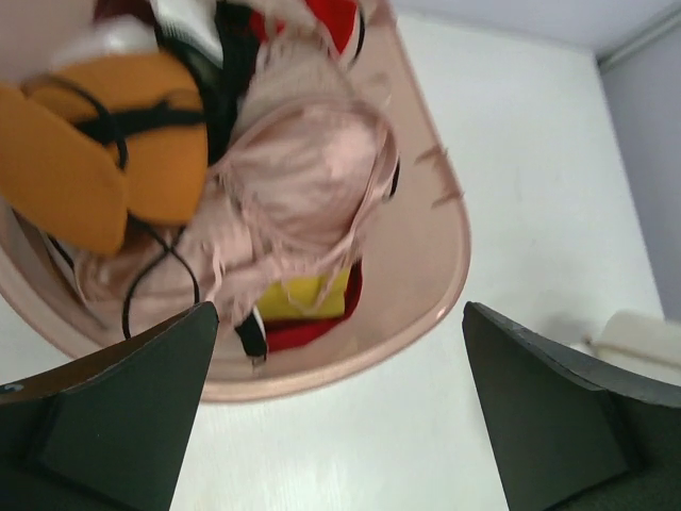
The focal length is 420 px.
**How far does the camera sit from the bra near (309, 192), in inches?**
roughly 12.3 inches

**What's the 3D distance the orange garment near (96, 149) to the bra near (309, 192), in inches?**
roughly 5.5 inches

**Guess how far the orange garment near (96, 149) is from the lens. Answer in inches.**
roughly 8.7 inches

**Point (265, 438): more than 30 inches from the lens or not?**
no

